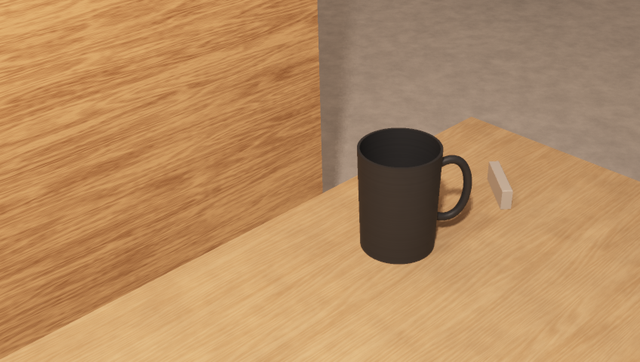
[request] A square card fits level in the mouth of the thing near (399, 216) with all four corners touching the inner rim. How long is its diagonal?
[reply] 9 cm
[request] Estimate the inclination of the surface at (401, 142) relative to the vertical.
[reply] 1°
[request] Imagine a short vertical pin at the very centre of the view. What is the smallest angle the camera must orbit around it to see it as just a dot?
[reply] 59°
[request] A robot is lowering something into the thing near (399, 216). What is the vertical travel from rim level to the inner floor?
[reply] 13 cm
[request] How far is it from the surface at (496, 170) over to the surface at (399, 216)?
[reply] 21 cm
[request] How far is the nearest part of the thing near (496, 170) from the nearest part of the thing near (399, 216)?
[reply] 7 cm
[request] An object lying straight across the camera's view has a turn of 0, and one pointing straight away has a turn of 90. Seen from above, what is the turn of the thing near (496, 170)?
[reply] 88°
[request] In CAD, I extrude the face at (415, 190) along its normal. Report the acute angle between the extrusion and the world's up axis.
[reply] 88°
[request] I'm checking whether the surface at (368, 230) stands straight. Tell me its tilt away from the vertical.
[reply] 2°
